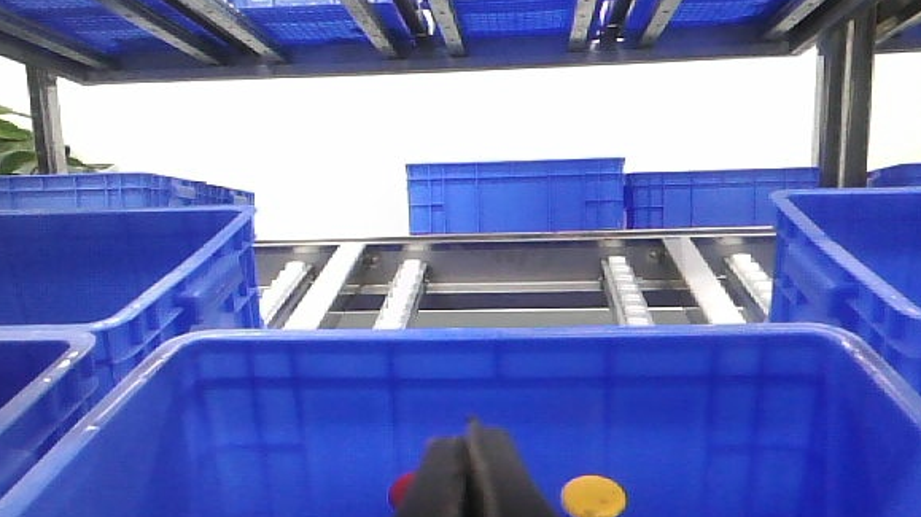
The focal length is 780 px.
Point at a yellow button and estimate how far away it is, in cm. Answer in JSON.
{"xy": [594, 501], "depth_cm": 46.7}
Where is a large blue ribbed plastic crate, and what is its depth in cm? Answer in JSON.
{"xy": [209, 506], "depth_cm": 53.5}
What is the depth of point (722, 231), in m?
1.190
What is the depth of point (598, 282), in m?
1.182
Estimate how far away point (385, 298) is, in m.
1.151
